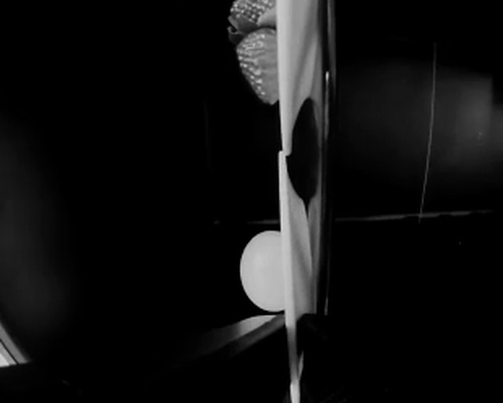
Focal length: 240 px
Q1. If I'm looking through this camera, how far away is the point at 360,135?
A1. 33 centimeters.

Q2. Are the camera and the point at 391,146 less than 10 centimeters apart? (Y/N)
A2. N.

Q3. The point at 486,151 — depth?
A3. 28 centimeters.

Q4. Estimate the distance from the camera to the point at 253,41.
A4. 11 centimeters.

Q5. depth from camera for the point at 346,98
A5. 32 centimeters.

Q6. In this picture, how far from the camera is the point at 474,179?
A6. 30 centimeters.

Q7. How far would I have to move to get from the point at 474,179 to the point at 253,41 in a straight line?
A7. 42 centimeters.

